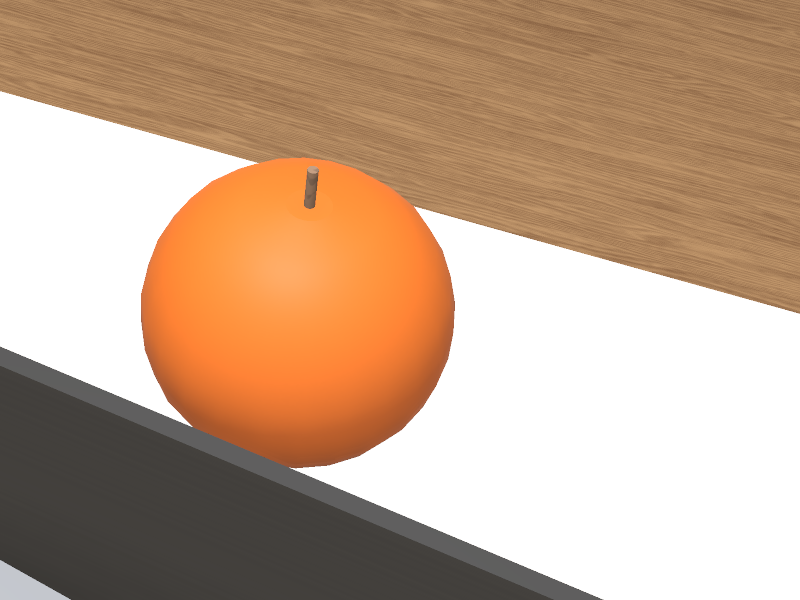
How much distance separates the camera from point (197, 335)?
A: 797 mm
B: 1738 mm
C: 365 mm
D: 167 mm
C
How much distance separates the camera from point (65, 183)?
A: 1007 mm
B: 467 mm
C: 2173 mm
B
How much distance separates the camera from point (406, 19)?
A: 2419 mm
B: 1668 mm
B
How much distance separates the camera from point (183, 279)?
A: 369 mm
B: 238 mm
A
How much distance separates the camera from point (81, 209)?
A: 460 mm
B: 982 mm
A
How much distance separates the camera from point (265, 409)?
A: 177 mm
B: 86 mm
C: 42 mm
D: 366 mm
D
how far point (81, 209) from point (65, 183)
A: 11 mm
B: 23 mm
A
